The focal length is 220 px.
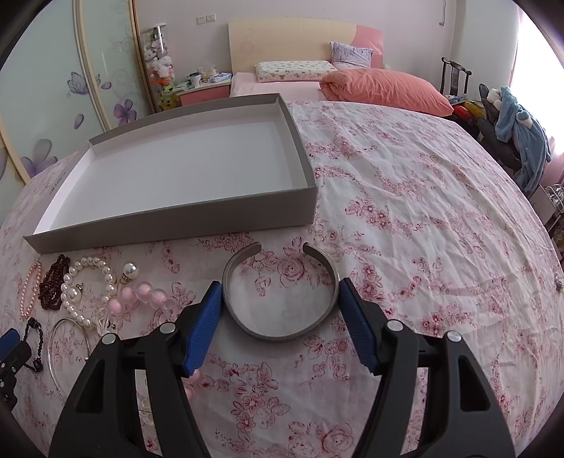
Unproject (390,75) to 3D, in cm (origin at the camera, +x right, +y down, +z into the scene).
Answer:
(58.5, -82.1, 84.4)

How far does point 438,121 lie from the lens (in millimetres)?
320

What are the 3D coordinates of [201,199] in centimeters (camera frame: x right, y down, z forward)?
(-6.7, -2.4, 17.1)

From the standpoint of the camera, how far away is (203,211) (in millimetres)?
127

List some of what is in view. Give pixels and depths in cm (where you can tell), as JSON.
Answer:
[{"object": "floral bedspread", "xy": [423, 229], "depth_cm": 14.9}, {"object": "grey cuff bangle", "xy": [282, 336]}, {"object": "grey box", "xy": [176, 218], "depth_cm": 12.8}]

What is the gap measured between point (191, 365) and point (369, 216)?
5.91 inches

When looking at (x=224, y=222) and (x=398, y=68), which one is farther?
(x=398, y=68)

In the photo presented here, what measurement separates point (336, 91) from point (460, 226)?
1194 mm

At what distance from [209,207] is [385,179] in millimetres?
158

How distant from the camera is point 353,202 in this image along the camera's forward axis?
167 mm

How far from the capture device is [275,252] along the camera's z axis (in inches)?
5.54

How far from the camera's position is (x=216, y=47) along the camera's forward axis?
4.612ft

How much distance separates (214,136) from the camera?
23.8cm

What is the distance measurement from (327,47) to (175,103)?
1500 mm

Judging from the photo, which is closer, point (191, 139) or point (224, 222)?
point (224, 222)

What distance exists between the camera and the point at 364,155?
21.0cm

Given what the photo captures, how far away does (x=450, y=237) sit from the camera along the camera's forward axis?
0.143 m

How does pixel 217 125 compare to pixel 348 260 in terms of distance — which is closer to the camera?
pixel 348 260
